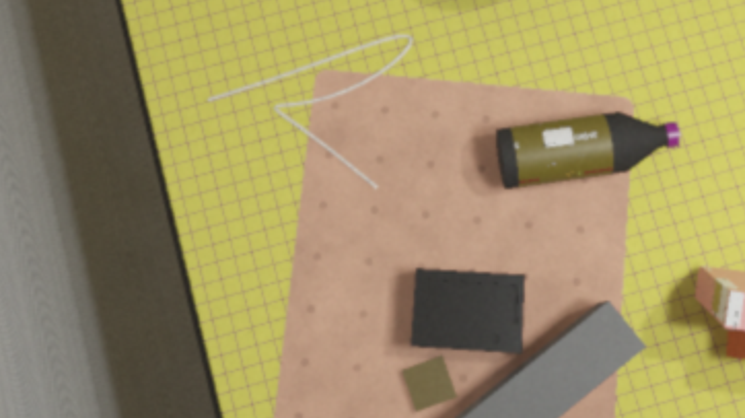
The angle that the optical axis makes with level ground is 82°.
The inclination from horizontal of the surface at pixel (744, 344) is 90°.
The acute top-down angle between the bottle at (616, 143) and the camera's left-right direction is 8°.
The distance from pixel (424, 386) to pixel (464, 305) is 0.10 m.
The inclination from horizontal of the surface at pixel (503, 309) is 0°.
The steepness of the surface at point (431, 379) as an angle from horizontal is 0°.
